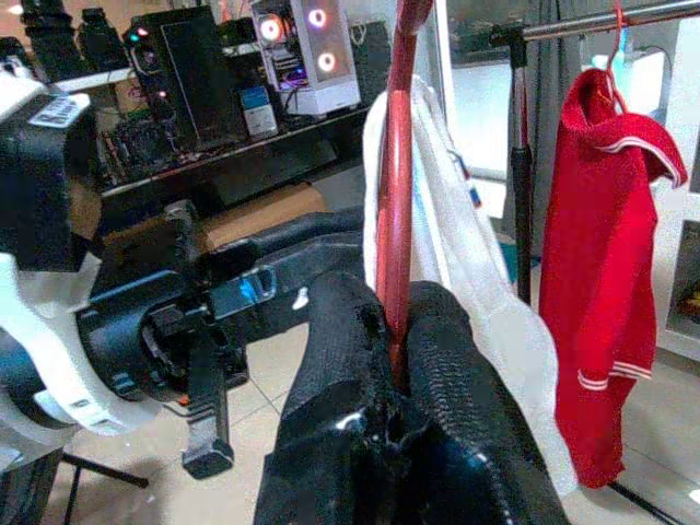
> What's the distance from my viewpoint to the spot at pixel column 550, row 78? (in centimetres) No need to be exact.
About 106 centimetres.
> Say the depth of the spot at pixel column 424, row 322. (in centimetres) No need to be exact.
Its depth is about 8 centimetres.
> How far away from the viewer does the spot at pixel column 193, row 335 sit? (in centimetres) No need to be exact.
Depth: 15 centimetres.
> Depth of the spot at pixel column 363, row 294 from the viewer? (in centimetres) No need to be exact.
8 centimetres from the camera.
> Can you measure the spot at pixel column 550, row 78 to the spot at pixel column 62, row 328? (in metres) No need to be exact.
Best guess: 1.19 metres.
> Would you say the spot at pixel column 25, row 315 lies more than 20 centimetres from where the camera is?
no
